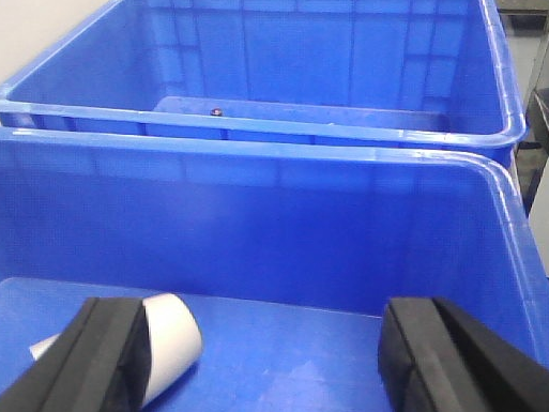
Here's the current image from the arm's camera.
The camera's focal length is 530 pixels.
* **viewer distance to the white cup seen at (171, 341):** 0.376 m
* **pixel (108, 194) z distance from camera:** 0.405 m
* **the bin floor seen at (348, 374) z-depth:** 0.408 m
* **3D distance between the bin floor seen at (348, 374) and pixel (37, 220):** 0.278 m
